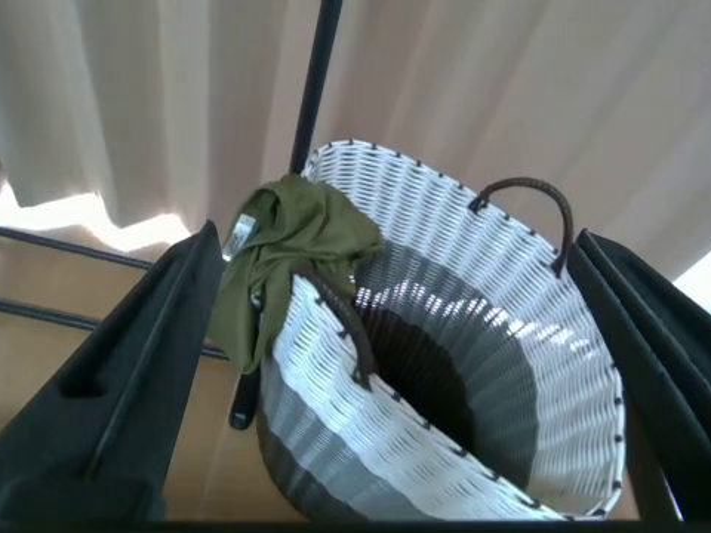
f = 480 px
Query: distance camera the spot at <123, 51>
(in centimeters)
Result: 71.9
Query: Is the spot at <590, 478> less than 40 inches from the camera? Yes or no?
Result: Yes
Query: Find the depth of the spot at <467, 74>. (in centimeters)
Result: 77.5
